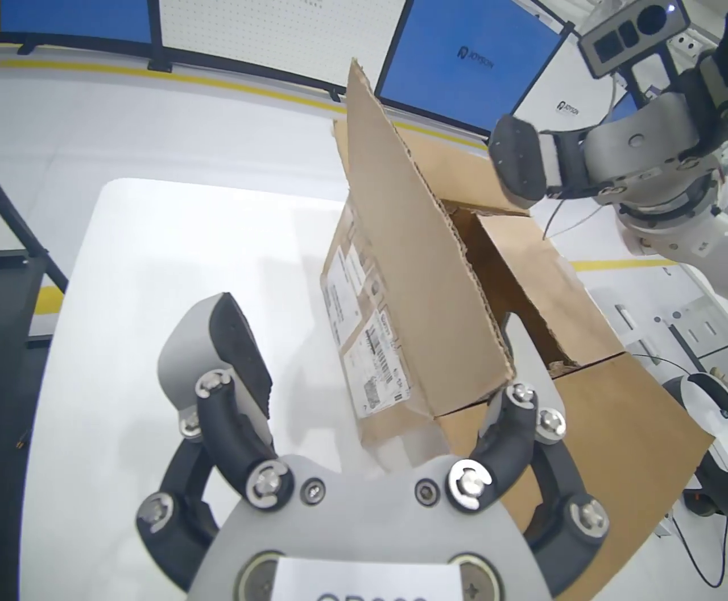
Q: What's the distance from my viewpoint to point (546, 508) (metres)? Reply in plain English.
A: 0.07 meters, roughly.
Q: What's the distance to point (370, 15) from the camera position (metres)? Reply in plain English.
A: Around 1.69 meters.
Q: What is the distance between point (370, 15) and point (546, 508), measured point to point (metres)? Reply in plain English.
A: Roughly 2.54 meters in a straight line.
